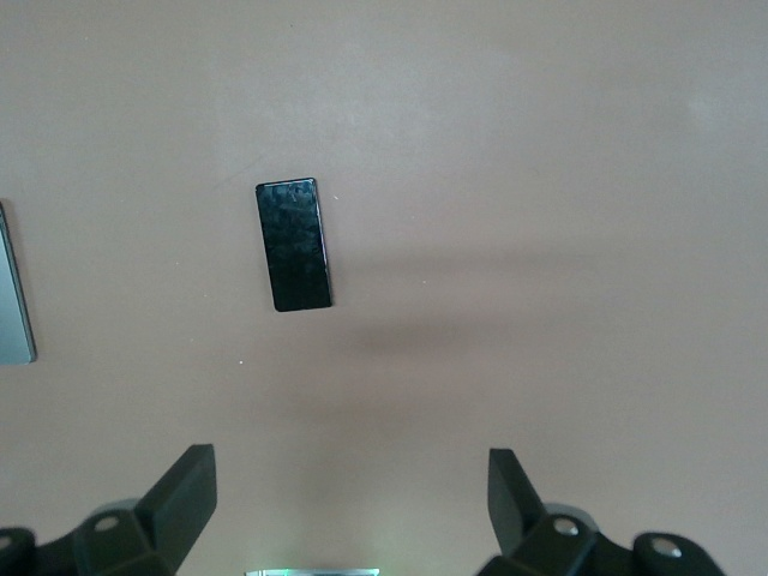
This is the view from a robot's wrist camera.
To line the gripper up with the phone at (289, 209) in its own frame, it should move 0.10 m to the left and 0.11 m up.
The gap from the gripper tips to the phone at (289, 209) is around 0.44 m.
